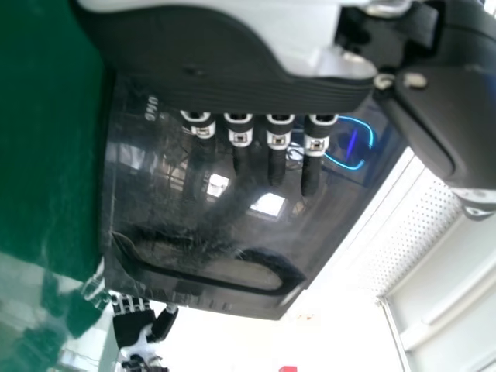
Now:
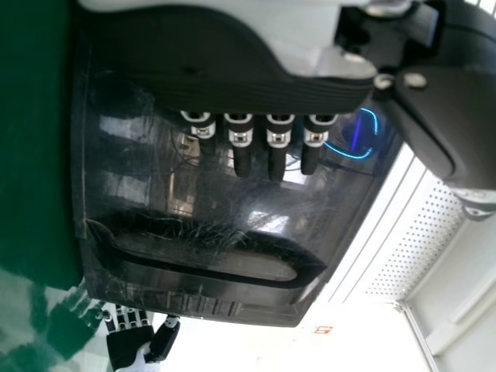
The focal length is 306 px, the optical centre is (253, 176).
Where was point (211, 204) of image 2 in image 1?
[217, 228]
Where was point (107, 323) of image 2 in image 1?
[114, 306]
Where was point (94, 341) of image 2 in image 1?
[101, 320]
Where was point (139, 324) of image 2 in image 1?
[142, 308]
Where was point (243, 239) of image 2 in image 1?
[241, 254]
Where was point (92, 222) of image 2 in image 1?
[117, 235]
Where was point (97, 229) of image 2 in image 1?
[121, 241]
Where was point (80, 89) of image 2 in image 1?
[115, 137]
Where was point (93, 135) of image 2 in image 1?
[124, 172]
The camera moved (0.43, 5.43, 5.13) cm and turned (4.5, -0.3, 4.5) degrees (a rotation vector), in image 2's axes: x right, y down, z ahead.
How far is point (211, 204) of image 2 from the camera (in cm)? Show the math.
Same point in image 1: (217, 228)
Lens distortion: small
Without the rotation = (217, 228) rotated by (-4.5, 0.3, -4.5) degrees = (223, 256)
Disparity in y = 256 - 204 = 52 px
Pixels from centre = 256 - 176 = 80 px
Depth = (focal length × move down - pixels from centre × move ahead) / disparity = (306 × 5.43 - 80 × 5.13) / 52 = (1661.58 - 410.4) / 52 = 1251.18 / 52 = 24.1 cm
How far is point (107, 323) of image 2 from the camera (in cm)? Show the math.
Same point in image 1: (114, 306)
Lens distortion: too large to triangulate
Depth by eye ≈ 40.1 cm
